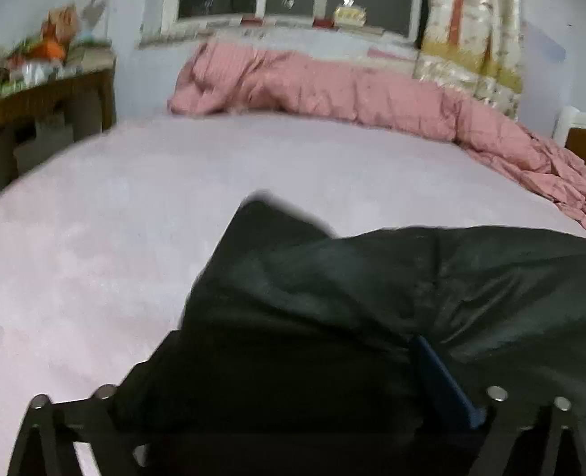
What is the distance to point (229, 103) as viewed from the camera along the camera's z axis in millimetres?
732

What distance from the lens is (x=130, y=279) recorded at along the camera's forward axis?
186 millimetres

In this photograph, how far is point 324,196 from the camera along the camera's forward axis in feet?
1.12

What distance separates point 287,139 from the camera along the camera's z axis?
1.778 feet

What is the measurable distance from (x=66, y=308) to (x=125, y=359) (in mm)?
76

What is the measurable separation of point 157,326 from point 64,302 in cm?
8.9

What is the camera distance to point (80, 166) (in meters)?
0.38

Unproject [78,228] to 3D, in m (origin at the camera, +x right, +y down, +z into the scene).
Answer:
(-0.232, -0.015, 0.232)

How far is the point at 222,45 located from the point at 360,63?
608mm

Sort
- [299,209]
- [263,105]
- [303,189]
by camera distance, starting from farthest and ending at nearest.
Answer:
[263,105]
[303,189]
[299,209]

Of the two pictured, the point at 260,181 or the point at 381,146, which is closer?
the point at 260,181

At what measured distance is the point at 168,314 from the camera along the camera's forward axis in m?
0.17

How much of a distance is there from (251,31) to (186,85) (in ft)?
1.51

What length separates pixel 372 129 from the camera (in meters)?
0.78

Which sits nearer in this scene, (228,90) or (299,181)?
(299,181)

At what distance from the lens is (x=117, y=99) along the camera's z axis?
104.5 cm

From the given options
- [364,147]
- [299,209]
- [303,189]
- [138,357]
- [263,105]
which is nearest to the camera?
[138,357]

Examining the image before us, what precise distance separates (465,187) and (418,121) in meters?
0.43

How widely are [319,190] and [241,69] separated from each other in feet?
1.79

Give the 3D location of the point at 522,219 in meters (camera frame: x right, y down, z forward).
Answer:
(0.447, -0.045, 0.399)

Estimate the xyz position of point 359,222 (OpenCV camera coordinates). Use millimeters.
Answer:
(72, -18, 297)

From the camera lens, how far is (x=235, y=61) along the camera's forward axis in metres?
0.65

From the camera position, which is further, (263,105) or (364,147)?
(263,105)
